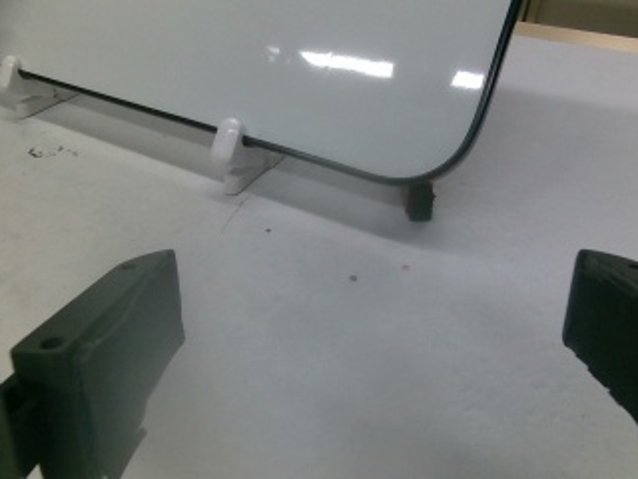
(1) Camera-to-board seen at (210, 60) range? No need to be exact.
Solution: 21 cm
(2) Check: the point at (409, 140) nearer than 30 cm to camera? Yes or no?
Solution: yes
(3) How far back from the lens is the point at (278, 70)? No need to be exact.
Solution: 19 cm
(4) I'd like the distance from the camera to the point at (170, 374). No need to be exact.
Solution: 15 cm
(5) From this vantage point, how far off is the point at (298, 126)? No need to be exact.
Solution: 19 cm
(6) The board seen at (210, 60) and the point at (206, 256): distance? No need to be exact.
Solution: 9 cm
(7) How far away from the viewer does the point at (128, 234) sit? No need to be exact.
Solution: 20 cm
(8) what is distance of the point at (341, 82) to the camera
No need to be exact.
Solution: 18 cm
